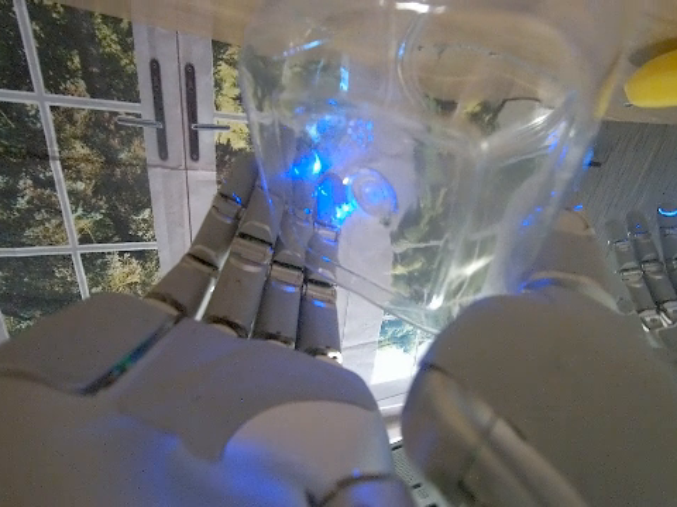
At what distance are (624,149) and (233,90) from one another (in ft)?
8.014

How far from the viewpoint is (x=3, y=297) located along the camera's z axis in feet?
1.460

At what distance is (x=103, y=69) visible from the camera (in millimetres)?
407

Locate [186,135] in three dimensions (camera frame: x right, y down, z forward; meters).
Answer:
(-0.235, -0.167, 0.476)

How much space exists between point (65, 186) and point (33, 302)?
18.6 centimetres

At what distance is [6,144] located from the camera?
0.389 metres

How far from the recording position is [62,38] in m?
0.381

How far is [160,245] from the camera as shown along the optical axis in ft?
1.688

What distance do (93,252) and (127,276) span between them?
60mm

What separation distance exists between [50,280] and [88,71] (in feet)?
0.972

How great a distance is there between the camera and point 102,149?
1.429 feet

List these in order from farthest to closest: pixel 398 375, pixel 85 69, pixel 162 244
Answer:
pixel 398 375
pixel 162 244
pixel 85 69

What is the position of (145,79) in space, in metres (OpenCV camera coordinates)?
(-0.271, -0.225, 0.431)

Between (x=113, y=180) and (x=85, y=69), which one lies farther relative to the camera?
(x=113, y=180)

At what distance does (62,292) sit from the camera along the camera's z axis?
18.76 inches

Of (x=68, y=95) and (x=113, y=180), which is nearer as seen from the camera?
(x=68, y=95)

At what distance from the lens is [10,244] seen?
0.426 m

